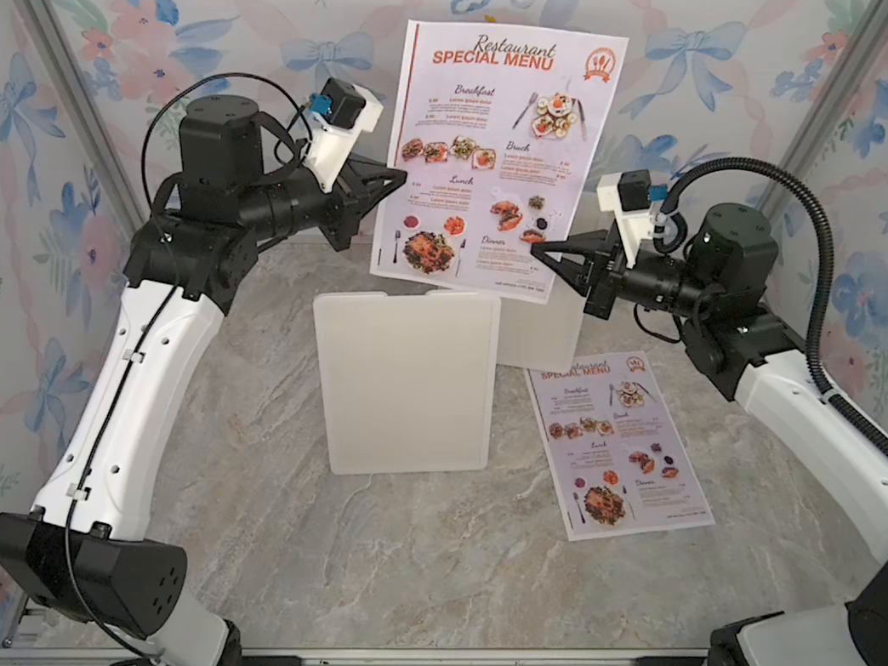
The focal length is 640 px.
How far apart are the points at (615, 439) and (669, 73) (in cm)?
58.2
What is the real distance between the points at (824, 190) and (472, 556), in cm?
83.5
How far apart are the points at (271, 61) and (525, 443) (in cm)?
71.0
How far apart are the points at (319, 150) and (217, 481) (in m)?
0.572
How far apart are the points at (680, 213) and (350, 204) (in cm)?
32.7
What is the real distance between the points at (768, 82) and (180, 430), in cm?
107.7
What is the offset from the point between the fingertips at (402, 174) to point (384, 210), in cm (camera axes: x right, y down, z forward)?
-2.0, 3.3, 2.9
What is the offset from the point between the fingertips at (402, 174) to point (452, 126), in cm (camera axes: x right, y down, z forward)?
4.9, -4.0, -3.4
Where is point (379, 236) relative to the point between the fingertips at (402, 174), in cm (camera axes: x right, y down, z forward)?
-2.6, 5.8, 5.1
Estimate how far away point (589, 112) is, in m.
0.618
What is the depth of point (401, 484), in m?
0.926
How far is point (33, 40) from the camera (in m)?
0.913
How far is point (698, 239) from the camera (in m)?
0.602
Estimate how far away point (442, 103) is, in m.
0.601
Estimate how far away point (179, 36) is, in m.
0.956
